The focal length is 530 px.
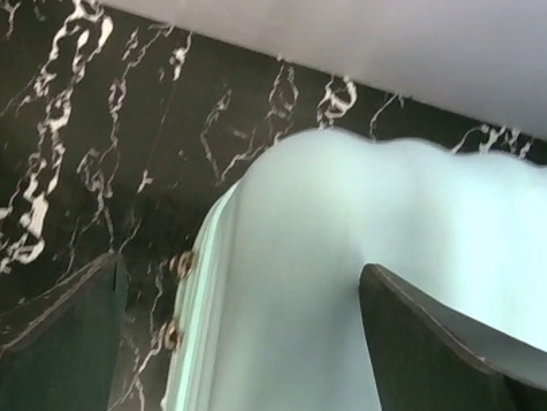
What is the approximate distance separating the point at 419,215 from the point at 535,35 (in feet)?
0.724

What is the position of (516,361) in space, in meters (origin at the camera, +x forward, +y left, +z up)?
(0.079, -0.035, -0.023)

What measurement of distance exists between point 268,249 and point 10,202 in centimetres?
29.9

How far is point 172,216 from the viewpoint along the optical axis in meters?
0.398

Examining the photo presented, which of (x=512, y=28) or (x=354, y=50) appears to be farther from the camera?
(x=354, y=50)

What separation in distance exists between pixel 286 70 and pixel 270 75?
1.4 centimetres

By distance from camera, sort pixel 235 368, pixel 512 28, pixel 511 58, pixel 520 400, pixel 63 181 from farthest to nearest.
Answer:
pixel 63 181 → pixel 511 58 → pixel 512 28 → pixel 235 368 → pixel 520 400

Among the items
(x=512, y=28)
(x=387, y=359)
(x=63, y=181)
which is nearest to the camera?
(x=387, y=359)

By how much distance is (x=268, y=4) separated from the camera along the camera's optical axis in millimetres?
362

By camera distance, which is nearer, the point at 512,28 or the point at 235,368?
the point at 235,368

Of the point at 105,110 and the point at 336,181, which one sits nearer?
the point at 336,181

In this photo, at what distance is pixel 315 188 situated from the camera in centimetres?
16.1

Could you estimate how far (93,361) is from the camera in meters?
0.121

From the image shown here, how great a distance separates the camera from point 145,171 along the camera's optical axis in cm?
40.0

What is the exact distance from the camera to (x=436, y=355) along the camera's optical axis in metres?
0.092

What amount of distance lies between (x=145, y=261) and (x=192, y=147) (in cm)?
9.5

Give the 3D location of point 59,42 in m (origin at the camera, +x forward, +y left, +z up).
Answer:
(0.407, 0.170, 0.130)

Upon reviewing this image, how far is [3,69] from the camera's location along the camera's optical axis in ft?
1.304

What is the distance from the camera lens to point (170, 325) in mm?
384

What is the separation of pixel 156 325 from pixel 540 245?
0.284 meters

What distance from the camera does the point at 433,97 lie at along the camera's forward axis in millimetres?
431

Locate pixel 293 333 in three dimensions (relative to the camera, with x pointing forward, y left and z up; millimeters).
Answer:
(153, -6, -37)

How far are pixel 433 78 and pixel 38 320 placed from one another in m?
0.368
